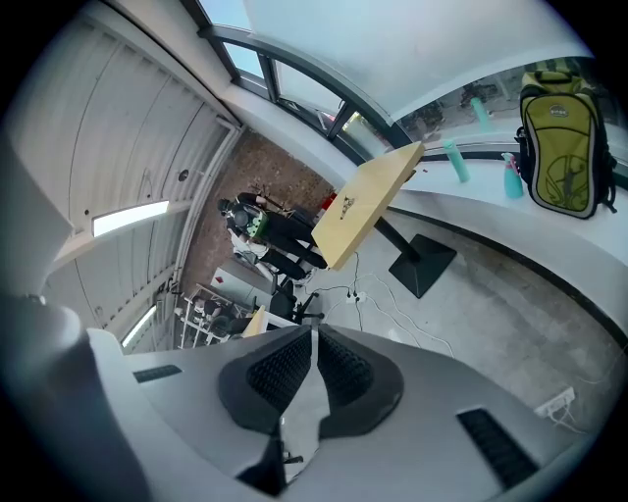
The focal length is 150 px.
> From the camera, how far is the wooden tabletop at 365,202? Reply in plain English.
The wooden tabletop at 365,202 sits about 0.58 m away.
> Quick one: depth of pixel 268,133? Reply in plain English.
That's 2.04 m.
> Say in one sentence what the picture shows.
The picture shows a wide-angle view over a gripper into a workshop-like room with a wooden pedestal table, a backpack by the windows and a person in the background.
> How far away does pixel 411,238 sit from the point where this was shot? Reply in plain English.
About 1.14 m from the camera.
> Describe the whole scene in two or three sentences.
A fisheye view shows a room with a pale floor, a light wooden table on a black pedestal base, and a white ledge below dark-framed windows. A yellow-green and black backpack stands on the ledge near two green or teal bottles. Farther back, a person in dark clothing is near some equipment and a brown patch of floor, with a ribbed white wall or ceiling and bright strip lights on the left.
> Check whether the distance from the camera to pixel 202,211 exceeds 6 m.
no
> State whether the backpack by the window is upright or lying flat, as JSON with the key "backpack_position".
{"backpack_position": "upright"}
